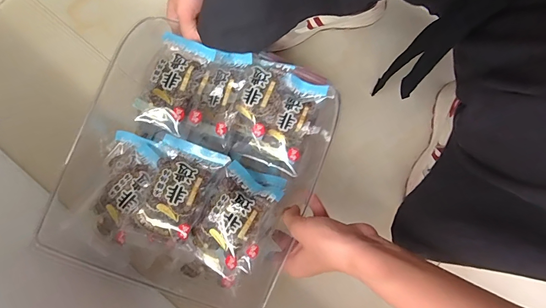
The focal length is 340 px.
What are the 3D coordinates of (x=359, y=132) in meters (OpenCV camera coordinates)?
(0.139, -0.035, 0.560)

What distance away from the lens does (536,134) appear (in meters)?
0.222

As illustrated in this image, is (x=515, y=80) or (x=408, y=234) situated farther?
(x=408, y=234)

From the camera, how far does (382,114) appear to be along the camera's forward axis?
0.565m

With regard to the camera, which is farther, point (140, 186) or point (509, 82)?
point (140, 186)

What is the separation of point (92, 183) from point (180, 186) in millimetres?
120

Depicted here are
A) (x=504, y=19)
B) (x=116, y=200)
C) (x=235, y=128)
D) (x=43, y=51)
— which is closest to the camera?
(x=504, y=19)

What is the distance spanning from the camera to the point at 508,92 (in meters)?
0.254

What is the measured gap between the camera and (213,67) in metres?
0.405

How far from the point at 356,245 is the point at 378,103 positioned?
0.323m

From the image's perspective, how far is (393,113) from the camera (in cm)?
56.3

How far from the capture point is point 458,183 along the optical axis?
373 mm

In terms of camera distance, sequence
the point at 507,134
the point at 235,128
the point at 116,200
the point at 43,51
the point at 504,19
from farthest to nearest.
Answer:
the point at 43,51 → the point at 235,128 → the point at 116,200 → the point at 504,19 → the point at 507,134

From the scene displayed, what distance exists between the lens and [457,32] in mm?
362

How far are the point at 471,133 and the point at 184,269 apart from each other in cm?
32.1

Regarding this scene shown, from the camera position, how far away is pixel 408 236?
398 mm

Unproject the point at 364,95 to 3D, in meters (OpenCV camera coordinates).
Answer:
(0.150, -0.096, 0.566)

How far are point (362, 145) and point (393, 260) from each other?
0.953ft

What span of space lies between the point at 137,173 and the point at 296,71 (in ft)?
0.721

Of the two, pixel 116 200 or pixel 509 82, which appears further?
pixel 116 200

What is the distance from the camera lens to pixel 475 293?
0.885ft

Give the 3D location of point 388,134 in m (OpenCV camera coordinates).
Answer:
(0.187, -0.031, 0.563)

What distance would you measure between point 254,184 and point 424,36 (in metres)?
0.275
